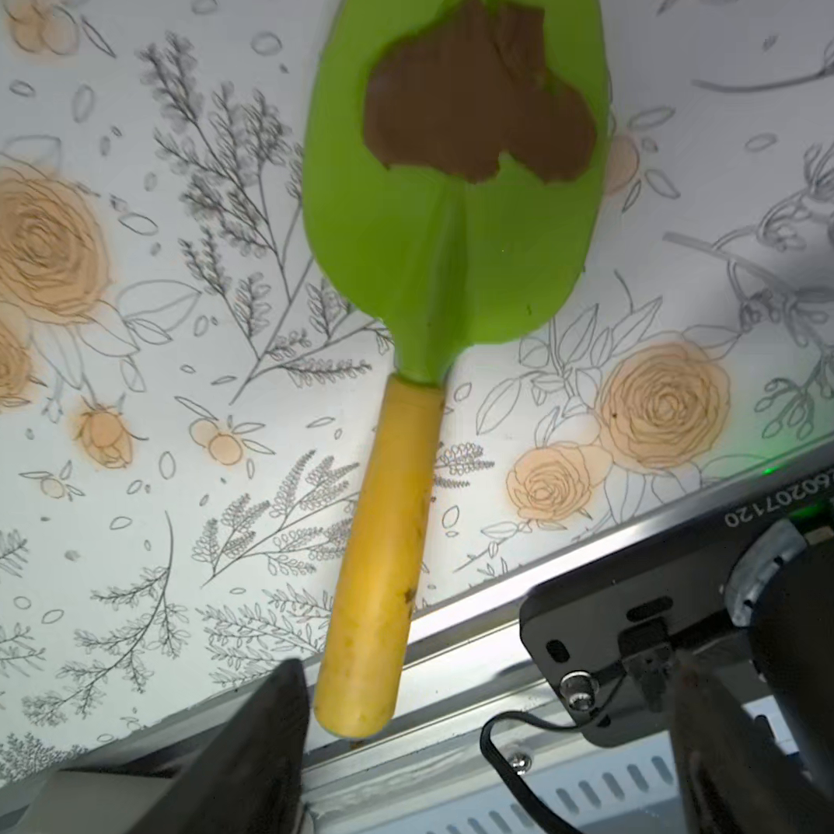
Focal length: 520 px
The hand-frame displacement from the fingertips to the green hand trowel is 1.0 cm to the left, 5.7 cm up and 6.8 cm forward.
